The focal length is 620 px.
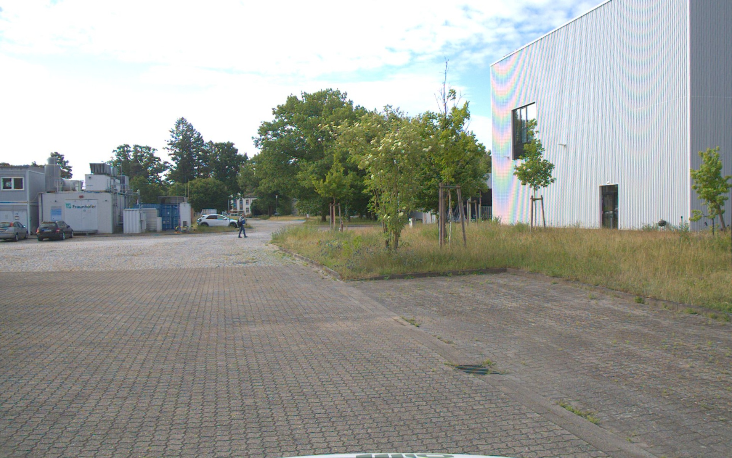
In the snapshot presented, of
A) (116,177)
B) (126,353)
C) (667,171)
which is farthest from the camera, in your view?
(116,177)

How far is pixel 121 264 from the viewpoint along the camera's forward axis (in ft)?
69.1

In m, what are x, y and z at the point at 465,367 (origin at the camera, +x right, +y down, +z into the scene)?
(1.02, 1.49, 6.75)

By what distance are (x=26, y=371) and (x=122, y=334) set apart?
6.26ft

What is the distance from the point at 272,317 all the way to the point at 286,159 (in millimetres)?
69247

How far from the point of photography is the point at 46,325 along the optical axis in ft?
30.6

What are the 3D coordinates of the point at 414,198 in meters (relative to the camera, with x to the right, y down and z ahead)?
(1.20, -0.72, 17.47)

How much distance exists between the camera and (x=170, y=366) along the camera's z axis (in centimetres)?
689

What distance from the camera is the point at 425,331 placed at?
8.86 m

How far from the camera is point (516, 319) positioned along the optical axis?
9.43 meters

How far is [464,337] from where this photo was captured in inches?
329

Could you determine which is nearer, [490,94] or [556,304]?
[556,304]

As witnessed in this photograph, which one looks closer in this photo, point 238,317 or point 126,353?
point 126,353

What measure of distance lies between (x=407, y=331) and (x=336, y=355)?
1.72 metres

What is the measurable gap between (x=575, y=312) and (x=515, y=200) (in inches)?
1763

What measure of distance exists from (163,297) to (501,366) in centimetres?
791

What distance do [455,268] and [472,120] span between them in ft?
15.3

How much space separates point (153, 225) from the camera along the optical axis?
5899 cm

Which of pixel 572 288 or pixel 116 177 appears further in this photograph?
pixel 116 177

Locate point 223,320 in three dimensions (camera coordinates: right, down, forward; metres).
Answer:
(-2.37, 1.44, 9.84)

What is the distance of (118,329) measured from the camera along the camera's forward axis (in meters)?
8.89

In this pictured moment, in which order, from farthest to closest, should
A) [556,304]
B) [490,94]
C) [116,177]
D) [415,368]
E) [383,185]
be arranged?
1. [116,177]
2. [490,94]
3. [383,185]
4. [556,304]
5. [415,368]

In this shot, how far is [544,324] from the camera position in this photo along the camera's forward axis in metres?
9.03
